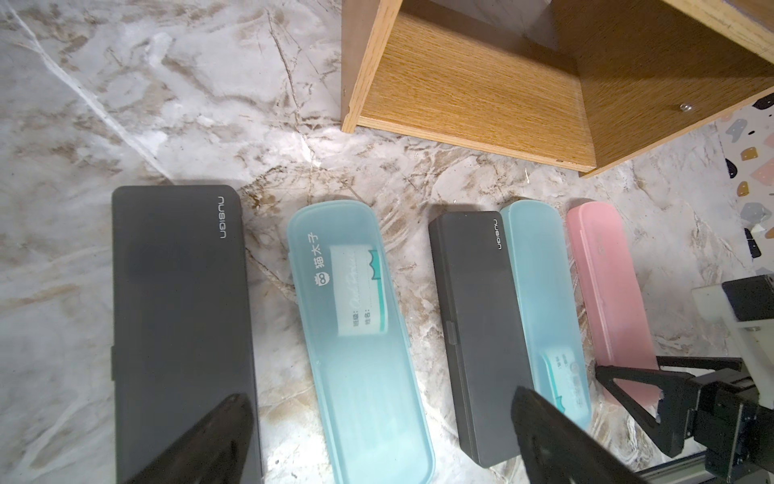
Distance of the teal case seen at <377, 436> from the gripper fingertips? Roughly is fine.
12 centimetres
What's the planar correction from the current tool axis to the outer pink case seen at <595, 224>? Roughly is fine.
25 centimetres right and 3 centimetres down
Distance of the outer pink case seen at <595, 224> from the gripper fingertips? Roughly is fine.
34 centimetres
